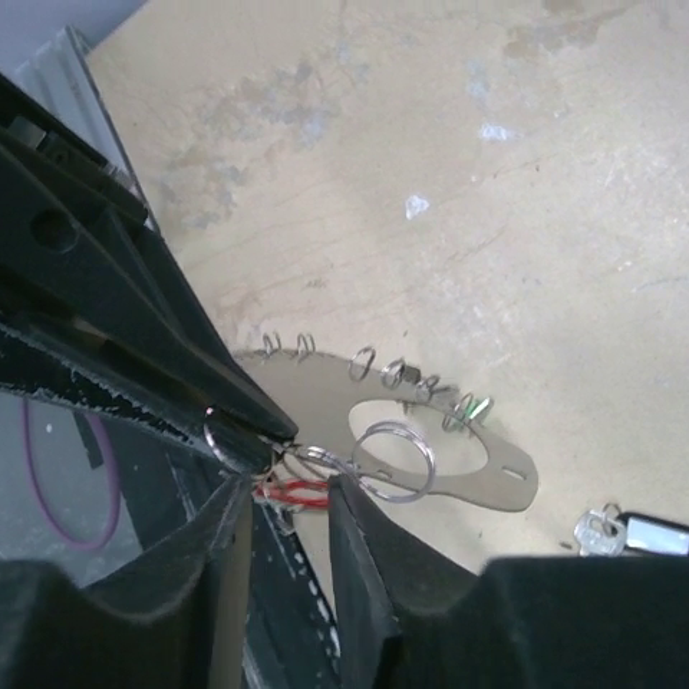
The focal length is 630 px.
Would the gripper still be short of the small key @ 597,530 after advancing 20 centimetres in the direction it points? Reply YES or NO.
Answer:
NO
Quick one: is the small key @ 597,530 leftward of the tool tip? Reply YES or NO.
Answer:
NO
